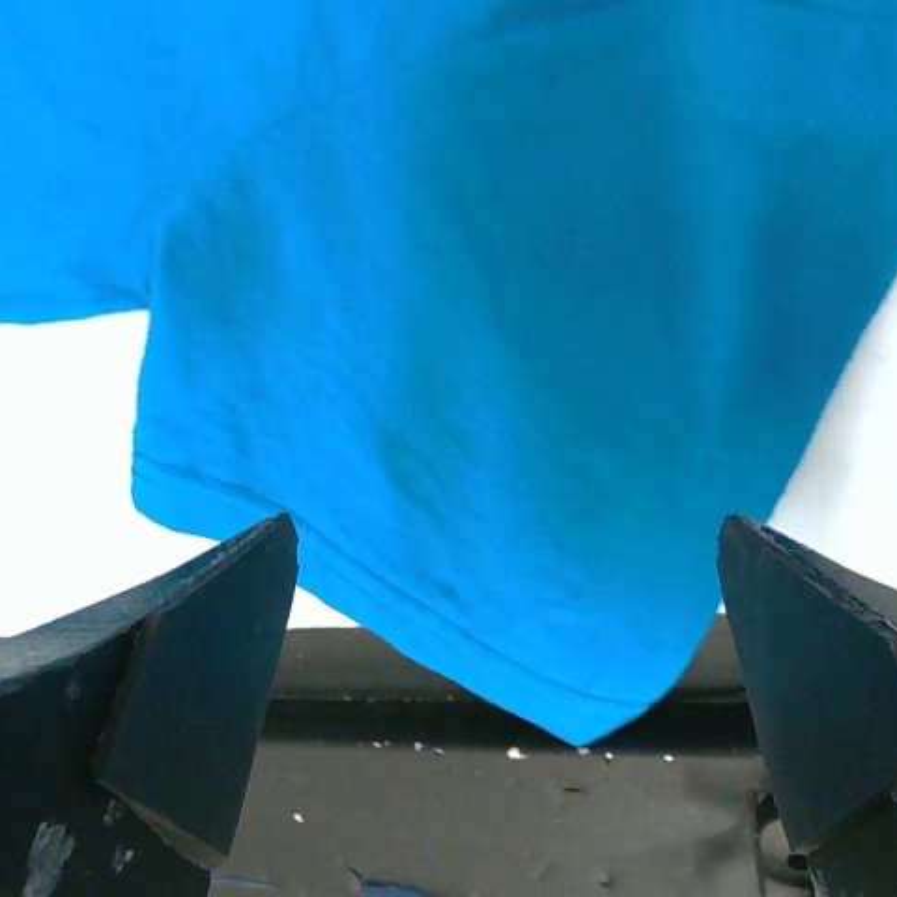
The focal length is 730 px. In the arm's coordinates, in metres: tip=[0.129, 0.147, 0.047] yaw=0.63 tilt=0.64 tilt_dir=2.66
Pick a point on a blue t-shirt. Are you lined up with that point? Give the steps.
Blue t-shirt: pixel (511, 281)
Spot straight below the gripper: (549, 484)
Gap right in the picture ≈ -0.008 m
Gap up in the picture ≈ 0.048 m
Picture right, in the arm's axes = (cos(yaw), sin(yaw)) = (cos(0.63), sin(0.63)) = (0.808, 0.589)
Picture up, in the arm's axes = (-sin(yaw), cos(yaw)) = (-0.589, 0.808)
Move = gap right · picture right + gap up · picture up = -0.008 · (0.808, 0.589) + 0.048 · (-0.589, 0.808) = (-0.035, 0.034) m
Goal = tip + move = (0.129, 0.147) + (-0.035, 0.034) = (0.094, 0.181) m
Distance to move = √((-0.035)² + 0.034²) = 0.049 m
Lined up (within 0.02 m)? 0.049 ≥ 0.02, so no
